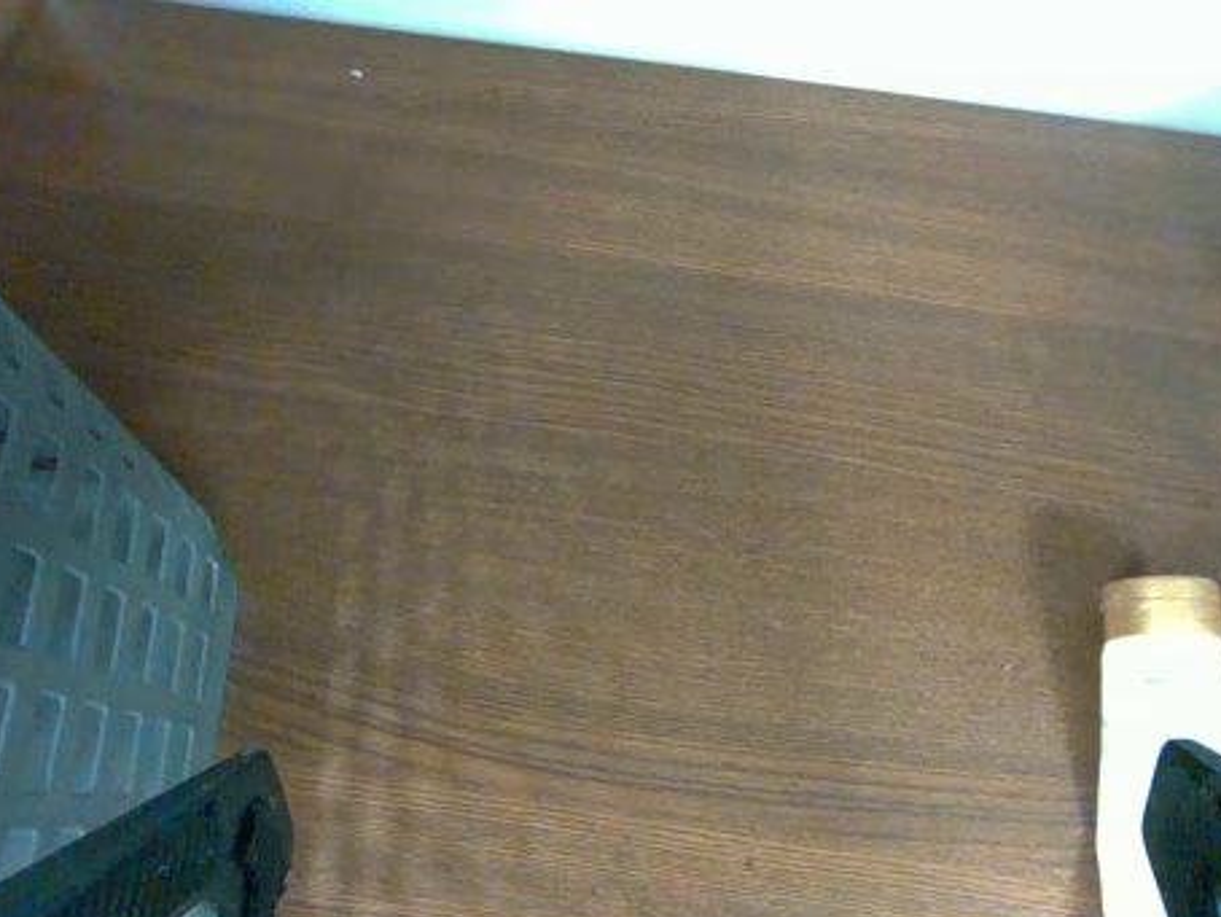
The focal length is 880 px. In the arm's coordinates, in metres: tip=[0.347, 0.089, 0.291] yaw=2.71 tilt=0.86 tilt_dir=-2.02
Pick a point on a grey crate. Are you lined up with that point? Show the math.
Grey crate: at (49, 587)
Spot straight below the gripper: (707, 840)
Error right in the image ≈ -0.202 m
Error up in the image ≈ 0.066 m
Image right, in the arm's axes = (cos(yaw), sin(yaw)) = (cos(2.71), sin(2.71)) = (-0.908, 0.418)
Image up, in the arm's axes = (-sin(yaw), cos(yaw)) = (-0.418, -0.908)
Move = error right × image right + error up × image up = -0.202 × (-0.908, 0.418) + 0.066 × (-0.418, -0.908) = (0.156, -0.144) m
Goal = tip + move = (0.347, 0.089) + (0.156, -0.144) = (0.503, -0.055) m
Length of the move = √(0.156² + (-0.144)²) = 0.212 m
Lined up (within 0.02 m)? 0.212 ≥ 0.02, so no
